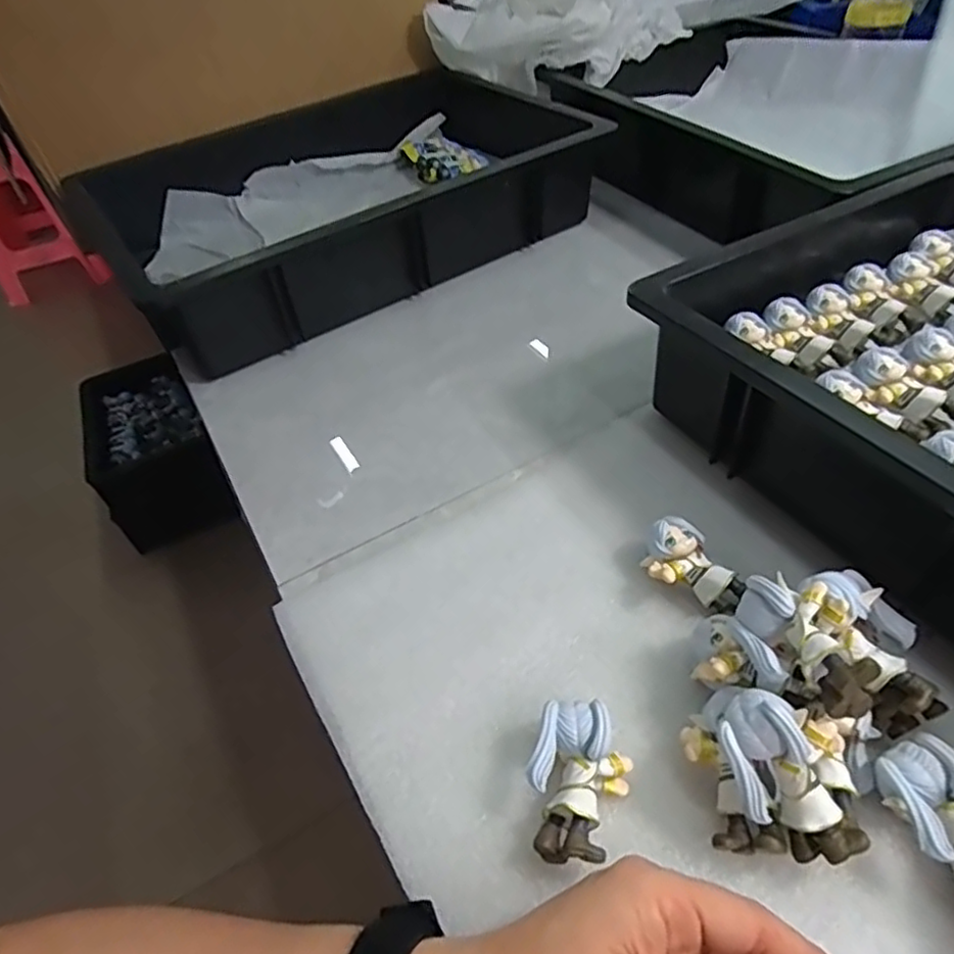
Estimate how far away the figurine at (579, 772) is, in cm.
27.2
